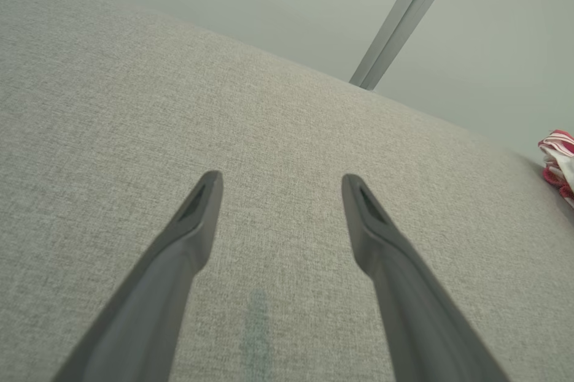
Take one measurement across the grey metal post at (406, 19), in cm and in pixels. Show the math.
Physical span: about 6.1 cm
Opposite edges: (391, 9), (416, 26)
Span in the image = sqrt((416 - 391)^2 + (26 - 9)^2) = 30 px
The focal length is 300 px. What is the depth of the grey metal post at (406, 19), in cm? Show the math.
Distance from the camera = focal length * physical span / span in the image = 300 * 6.1 / 30 = 61.0 cm
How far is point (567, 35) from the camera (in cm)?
57.5
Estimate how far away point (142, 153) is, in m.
0.17
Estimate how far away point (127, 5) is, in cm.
31.1
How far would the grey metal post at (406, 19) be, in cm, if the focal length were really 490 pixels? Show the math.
Distance from the camera = focal length * physical span / span in the image = 490 * 6.1 / 30 = 99.6 cm
